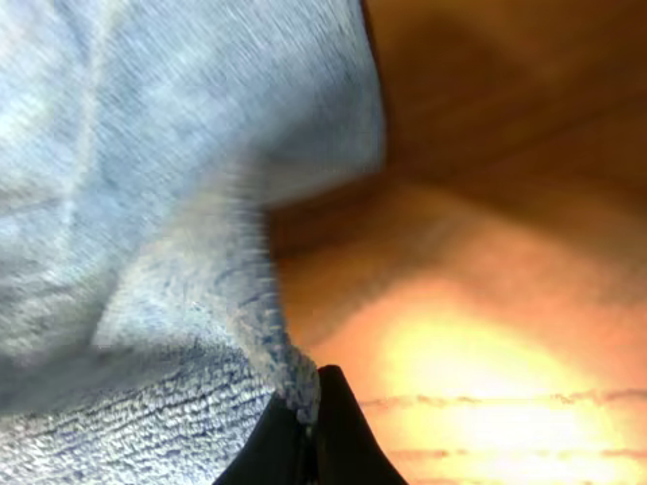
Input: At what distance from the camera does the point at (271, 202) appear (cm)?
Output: 17.5cm
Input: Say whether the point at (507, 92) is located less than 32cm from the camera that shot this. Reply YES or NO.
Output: YES
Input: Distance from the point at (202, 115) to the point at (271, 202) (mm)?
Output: 49mm
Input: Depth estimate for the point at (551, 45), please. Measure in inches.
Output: 4.8in
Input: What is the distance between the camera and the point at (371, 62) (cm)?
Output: 14.6cm
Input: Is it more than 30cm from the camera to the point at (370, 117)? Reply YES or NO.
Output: NO
